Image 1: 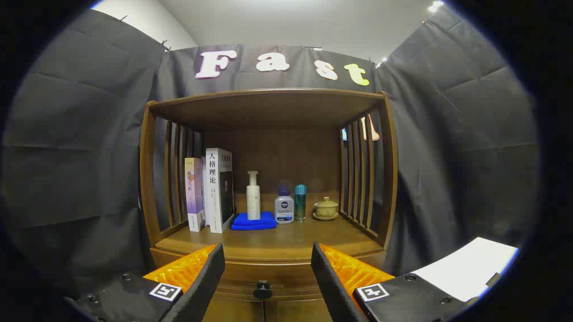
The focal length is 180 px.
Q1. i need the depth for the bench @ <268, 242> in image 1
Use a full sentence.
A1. The depth of the bench @ <268, 242> in image 1 is 403 millimeters.

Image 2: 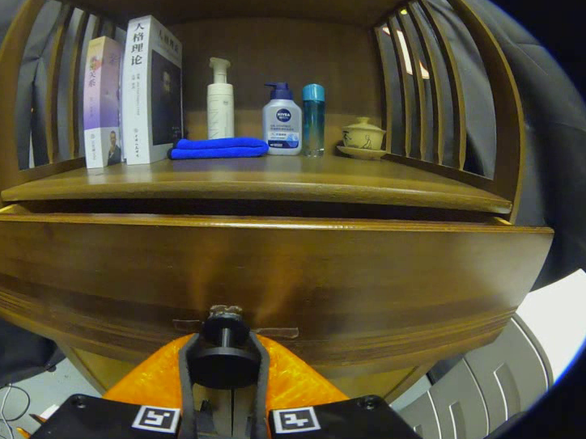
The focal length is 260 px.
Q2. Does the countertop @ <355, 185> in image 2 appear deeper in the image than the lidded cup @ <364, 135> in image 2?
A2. Nope.

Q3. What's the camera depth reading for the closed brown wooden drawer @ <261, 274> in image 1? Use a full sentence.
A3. Measured from the camera, the closed brown wooden drawer @ <261, 274> in image 1 is 294 millimeters away.

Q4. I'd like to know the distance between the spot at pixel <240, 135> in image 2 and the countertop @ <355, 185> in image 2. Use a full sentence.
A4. The real-world distance between the spot at pixel <240, 135> in image 2 and the countertop @ <355, 185> in image 2 is approximately 364 millimeters.

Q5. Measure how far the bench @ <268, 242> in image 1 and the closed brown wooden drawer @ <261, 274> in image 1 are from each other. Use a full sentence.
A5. From the bench @ <268, 242> in image 1 to the closed brown wooden drawer @ <261, 274> in image 1 it is 114 millimeters.

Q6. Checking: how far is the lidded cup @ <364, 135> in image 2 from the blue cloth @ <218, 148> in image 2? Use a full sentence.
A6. A straight line from the lidded cup @ <364, 135> in image 2 to the blue cloth @ <218, 148> in image 2 would be 233 millimeters long.

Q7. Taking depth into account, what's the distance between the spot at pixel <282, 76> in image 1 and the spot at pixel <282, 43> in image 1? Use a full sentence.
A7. The real-world distance between the spot at pixel <282, 76> in image 1 and the spot at pixel <282, 43> in image 1 is approximately 484 millimeters.

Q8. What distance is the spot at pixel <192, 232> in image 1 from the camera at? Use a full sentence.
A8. The depth of the spot at pixel <192, 232> in image 1 is 427 millimeters.

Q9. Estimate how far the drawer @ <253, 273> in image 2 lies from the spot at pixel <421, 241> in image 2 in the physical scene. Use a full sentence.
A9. The spot at pixel <421, 241> in image 2 and the drawer @ <253, 273> in image 2 sit about 92 millimeters from each other.

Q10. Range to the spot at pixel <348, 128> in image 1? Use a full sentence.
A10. Along the camera's viewing axis, the spot at pixel <348, 128> in image 1 is 601 millimeters out.

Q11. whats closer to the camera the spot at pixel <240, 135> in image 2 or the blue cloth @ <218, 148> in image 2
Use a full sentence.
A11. From the camera's viewpoint, the closer of the spot at pixel <240, 135> in image 2 and the blue cloth @ <218, 148> in image 2 is the blue cloth @ <218, 148> in image 2.

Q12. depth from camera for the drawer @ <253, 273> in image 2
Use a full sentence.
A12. The camera is separated from the drawer @ <253, 273> in image 2 by 128 millimeters.

